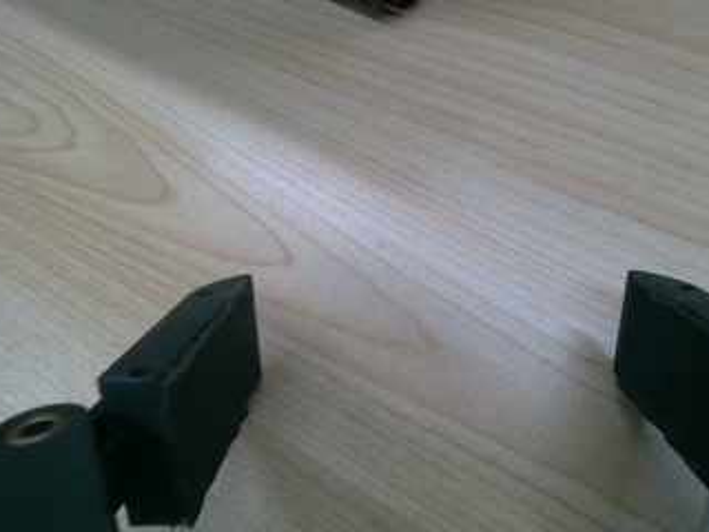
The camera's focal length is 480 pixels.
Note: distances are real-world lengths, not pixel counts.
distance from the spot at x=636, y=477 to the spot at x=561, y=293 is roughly 4.1 cm
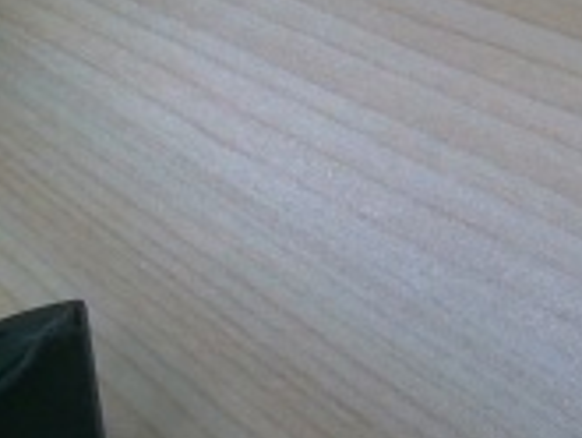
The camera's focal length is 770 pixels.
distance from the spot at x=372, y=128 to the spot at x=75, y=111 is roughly 4.7 cm
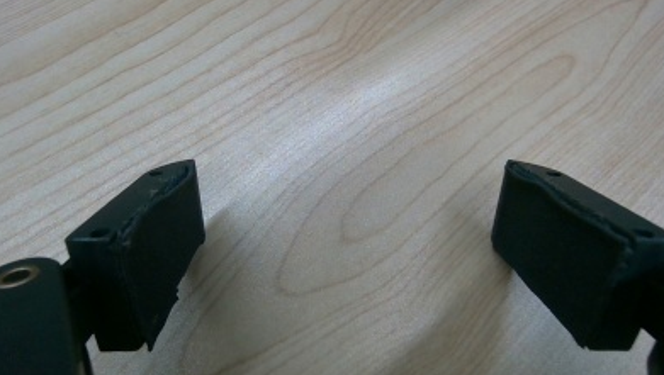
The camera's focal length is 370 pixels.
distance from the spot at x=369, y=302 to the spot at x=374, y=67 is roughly 7.9 cm
